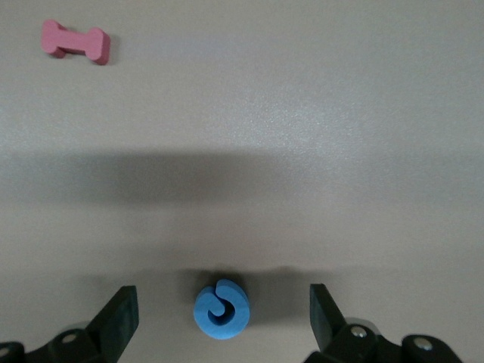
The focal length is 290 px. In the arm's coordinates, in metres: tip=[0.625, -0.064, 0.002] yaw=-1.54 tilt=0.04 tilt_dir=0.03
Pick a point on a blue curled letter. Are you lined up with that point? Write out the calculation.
Blue curled letter: pixel (220, 308)
Going straight down, the gripper lands at: (224, 288)
Gap right in the picture: about -0.002 m
Gap up in the picture: about -0.013 m
Picture right, in the arm's axes = (cos(yaw), sin(yaw)) = (cos(-1.54), sin(-1.54)) = (0.031, -1.000)
Picture up, in the arm's axes = (-sin(yaw), cos(yaw)) = (1.000, 0.031)
Move = gap right * picture right + gap up * picture up = -0.002 * (0.031, -1.000) + (-0.013) * (1.000, 0.031) = (-0.013, 0.002) m
New position = tip + move = (0.625, -0.064) + (-0.013, 0.002) = (0.612, -0.062) m
Length of the move = sqrt((-0.013)^2 + 0.002^2) = 0.013 m
Lined up (within 0.02 m)? 0.013 < 0.02, so yes
